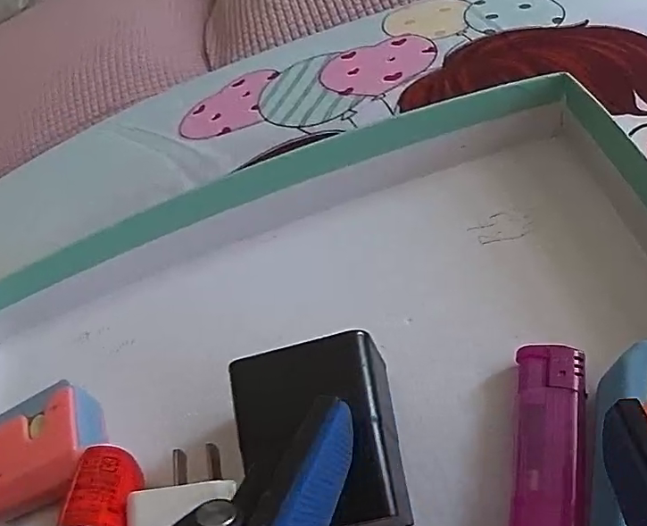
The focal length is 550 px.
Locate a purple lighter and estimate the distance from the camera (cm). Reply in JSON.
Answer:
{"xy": [541, 482], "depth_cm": 12.5}

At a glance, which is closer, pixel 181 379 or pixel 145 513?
pixel 145 513

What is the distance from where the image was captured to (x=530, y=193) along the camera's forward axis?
0.634 feet

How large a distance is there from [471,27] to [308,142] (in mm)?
119

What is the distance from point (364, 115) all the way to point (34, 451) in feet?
0.646

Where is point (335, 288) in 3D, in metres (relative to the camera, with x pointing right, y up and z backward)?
(0.004, -0.009, -0.194)

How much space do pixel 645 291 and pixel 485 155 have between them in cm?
8.4

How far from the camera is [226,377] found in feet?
0.612

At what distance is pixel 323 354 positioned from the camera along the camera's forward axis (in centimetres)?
14.4

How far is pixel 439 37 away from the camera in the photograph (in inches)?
11.03

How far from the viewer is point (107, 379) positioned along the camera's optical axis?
0.666 ft

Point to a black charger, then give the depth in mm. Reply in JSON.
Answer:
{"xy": [290, 381], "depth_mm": 143}

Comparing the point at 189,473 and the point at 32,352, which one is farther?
the point at 32,352

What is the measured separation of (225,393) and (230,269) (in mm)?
52

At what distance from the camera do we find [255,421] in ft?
0.461

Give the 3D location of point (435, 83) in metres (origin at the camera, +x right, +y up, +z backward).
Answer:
(0.051, 0.086, -0.248)

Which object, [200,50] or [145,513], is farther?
[200,50]

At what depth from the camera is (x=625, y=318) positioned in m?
0.153

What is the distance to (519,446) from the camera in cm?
13.4
